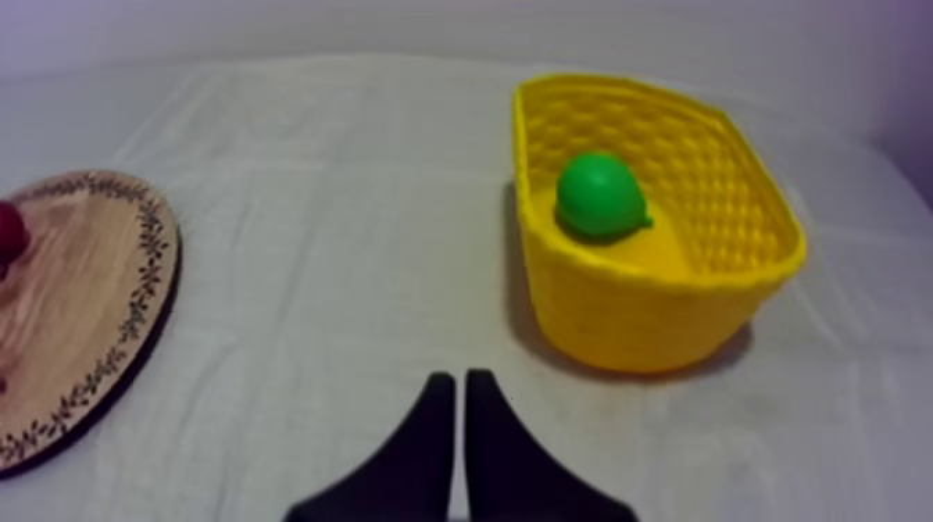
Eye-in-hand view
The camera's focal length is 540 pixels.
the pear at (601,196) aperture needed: 6.6 centimeters
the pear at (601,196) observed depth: 37.6 centimeters
